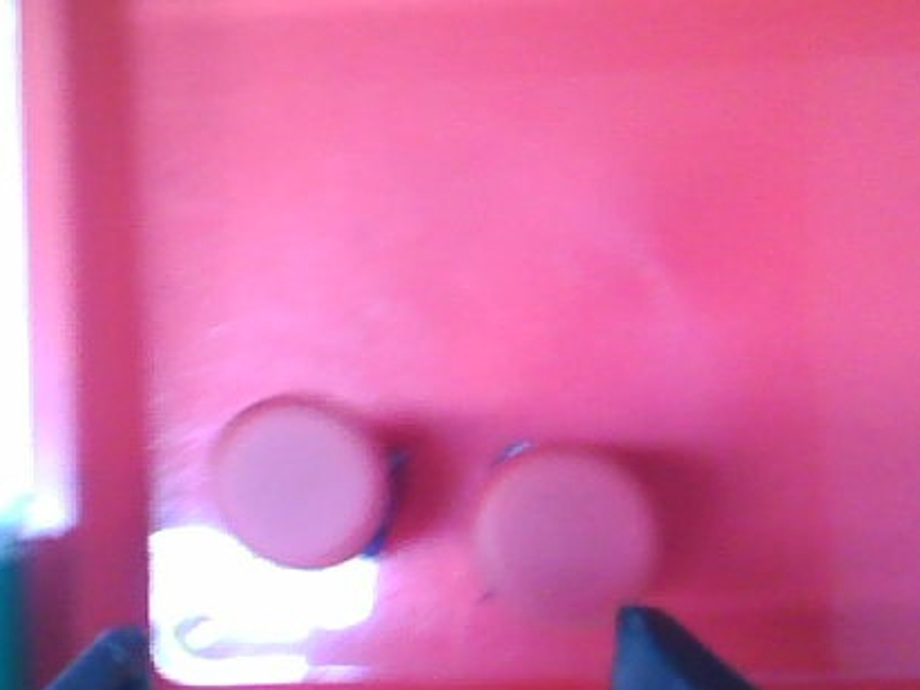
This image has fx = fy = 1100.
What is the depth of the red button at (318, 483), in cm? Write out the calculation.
Real size: about 3.5 cm
Edges: (215, 483), (387, 483)
Size in pixels = 387 - 215 = 172 px
Depth = focal length * real size / size in pixels = 1100 * 3.5 / 172 = 22.4 cm
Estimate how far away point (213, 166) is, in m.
0.312
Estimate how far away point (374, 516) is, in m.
0.223
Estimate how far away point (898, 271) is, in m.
0.294
